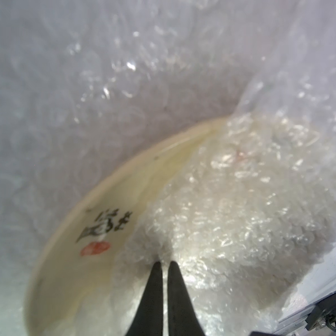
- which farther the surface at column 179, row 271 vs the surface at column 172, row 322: surface at column 179, row 271
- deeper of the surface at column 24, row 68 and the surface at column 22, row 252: surface at column 22, row 252
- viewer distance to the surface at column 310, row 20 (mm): 59
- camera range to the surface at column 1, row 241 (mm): 67
